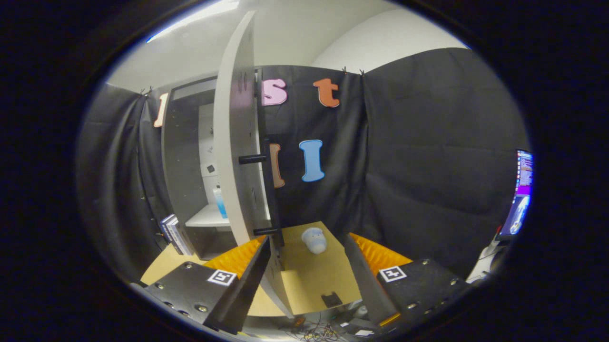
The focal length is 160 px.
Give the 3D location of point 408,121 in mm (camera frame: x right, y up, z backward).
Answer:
(627, 403, -773)

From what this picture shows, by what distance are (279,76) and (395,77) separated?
0.810 m

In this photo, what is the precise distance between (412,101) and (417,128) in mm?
214

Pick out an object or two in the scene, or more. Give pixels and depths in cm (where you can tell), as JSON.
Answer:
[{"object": "black bar handle", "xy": [270, 190]}, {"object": "tan table", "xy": [309, 280], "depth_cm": 51.4}, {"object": "white shelf", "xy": [207, 218], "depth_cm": 50.8}, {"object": "grey cabinet", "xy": [183, 156], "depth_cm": 49.9}, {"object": "lit monitor", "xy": [521, 194]}]

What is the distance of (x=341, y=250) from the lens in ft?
2.323

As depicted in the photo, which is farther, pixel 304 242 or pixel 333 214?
pixel 333 214

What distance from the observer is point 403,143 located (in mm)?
843

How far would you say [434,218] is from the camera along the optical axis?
66.1 cm

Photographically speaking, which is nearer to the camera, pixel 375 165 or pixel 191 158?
pixel 191 158

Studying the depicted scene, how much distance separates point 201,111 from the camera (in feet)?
1.978

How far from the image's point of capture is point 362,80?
1003mm

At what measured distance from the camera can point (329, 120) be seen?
101.5 centimetres

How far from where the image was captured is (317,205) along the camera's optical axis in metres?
1.106

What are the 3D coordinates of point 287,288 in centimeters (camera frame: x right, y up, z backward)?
(-8.3, -50.7, -46.4)

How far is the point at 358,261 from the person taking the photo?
99mm

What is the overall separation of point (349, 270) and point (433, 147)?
84.8 centimetres

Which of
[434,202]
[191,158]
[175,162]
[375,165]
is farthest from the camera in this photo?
[375,165]

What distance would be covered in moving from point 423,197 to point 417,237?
1.012 feet
